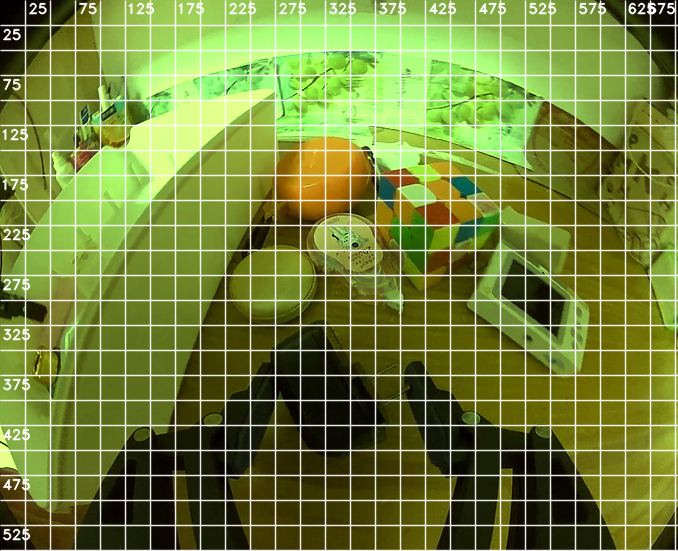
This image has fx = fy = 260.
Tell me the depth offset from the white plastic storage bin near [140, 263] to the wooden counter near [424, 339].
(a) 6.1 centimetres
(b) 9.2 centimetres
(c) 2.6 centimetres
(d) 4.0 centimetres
a
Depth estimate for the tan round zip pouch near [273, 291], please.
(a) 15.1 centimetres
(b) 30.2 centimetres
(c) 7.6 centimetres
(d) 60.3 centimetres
a
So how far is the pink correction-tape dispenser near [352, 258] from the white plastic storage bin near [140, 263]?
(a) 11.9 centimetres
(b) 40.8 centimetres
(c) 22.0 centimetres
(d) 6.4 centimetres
a
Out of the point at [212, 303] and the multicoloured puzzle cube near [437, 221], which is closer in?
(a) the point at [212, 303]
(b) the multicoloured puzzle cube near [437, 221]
b
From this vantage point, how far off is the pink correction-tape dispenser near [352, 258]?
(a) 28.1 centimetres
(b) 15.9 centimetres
b
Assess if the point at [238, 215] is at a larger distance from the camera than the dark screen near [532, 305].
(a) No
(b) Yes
b
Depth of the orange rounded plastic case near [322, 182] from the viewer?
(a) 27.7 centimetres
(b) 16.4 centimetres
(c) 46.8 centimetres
b
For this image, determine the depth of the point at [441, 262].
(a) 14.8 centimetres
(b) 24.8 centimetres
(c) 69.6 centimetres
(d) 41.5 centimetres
a
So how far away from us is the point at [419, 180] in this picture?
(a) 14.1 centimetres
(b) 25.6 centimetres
a
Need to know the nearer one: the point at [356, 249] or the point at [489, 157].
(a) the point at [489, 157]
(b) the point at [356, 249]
b
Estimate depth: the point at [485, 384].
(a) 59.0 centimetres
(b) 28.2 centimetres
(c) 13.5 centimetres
c
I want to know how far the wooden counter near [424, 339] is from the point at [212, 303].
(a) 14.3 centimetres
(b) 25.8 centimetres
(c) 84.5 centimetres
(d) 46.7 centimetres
a
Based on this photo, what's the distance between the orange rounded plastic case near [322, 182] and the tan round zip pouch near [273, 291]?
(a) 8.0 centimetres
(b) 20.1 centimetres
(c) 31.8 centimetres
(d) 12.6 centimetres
a
